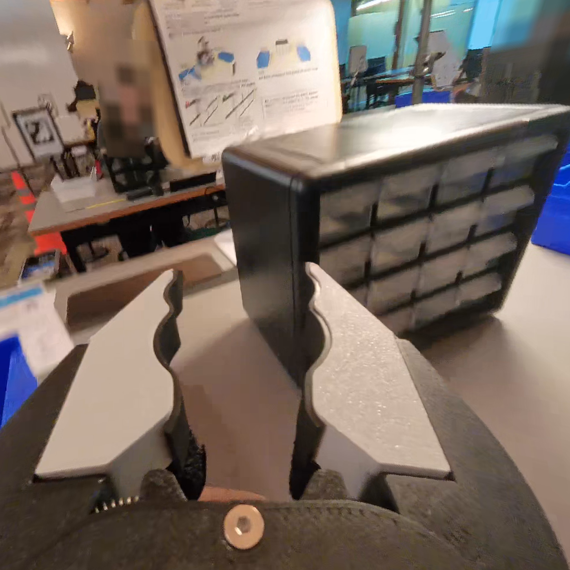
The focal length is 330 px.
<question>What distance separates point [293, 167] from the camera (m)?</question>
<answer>0.23m</answer>
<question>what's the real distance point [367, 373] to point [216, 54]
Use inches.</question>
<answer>24in</answer>
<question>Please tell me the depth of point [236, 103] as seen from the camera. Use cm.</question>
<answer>56cm</answer>
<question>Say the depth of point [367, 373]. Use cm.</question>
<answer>8cm</answer>
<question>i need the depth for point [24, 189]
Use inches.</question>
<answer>99in</answer>
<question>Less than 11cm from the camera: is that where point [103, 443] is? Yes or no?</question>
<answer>yes</answer>
